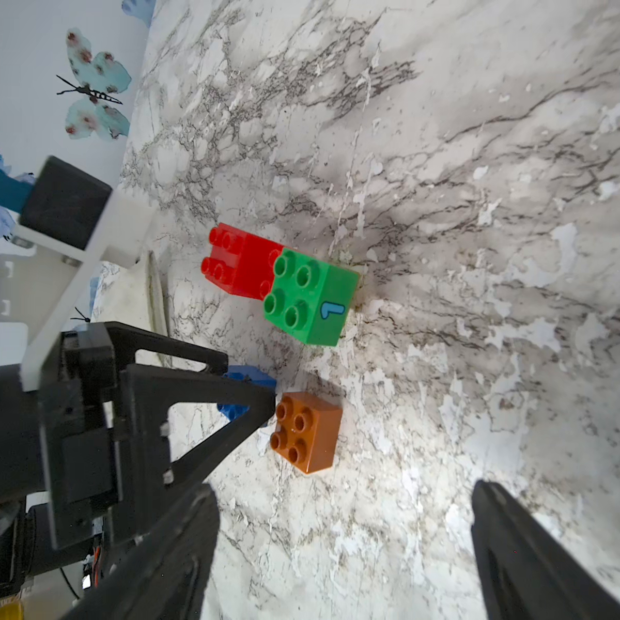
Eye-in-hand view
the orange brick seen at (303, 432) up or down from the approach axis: down
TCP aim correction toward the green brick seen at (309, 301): left by 12 mm and up by 28 mm
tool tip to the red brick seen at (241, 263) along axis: 102 mm
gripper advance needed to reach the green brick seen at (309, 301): 63 mm
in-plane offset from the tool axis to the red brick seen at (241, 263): left by 49 mm and up by 29 mm
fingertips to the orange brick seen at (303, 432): 88 mm
